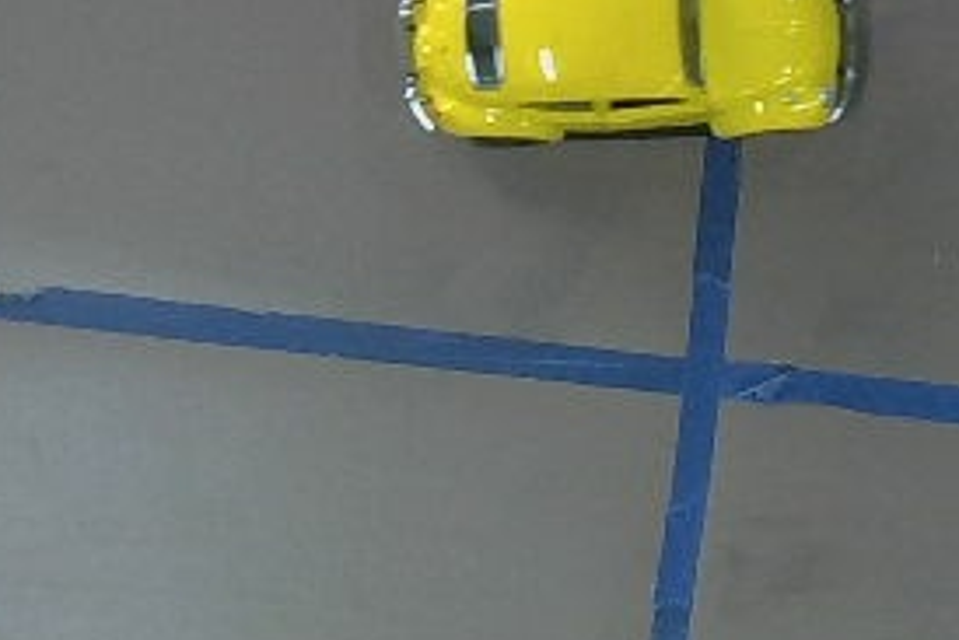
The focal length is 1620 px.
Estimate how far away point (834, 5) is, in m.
0.395
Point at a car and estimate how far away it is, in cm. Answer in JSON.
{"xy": [729, 40], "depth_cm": 38.7}
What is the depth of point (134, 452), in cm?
43.4
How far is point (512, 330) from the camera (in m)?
0.430
